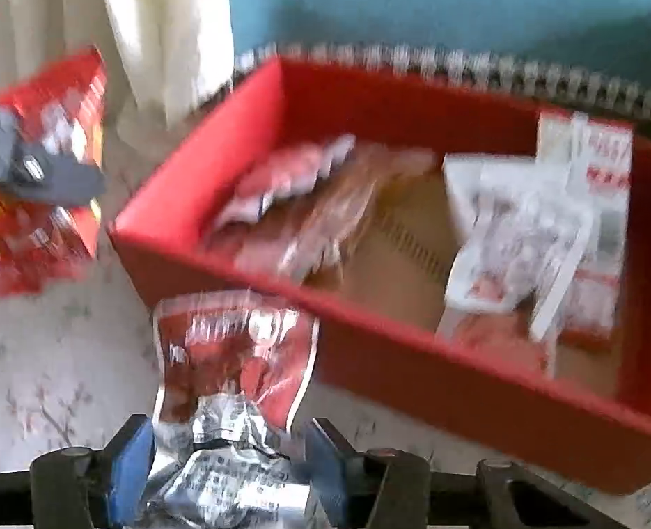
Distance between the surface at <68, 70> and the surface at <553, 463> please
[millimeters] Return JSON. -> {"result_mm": 277}
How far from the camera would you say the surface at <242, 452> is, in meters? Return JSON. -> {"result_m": 0.130}
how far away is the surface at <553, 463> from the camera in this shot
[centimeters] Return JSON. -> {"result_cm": 21.4}
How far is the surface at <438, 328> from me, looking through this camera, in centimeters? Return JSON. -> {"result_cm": 25.9}
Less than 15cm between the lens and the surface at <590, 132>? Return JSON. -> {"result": false}
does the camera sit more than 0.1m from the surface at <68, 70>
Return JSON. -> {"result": true}
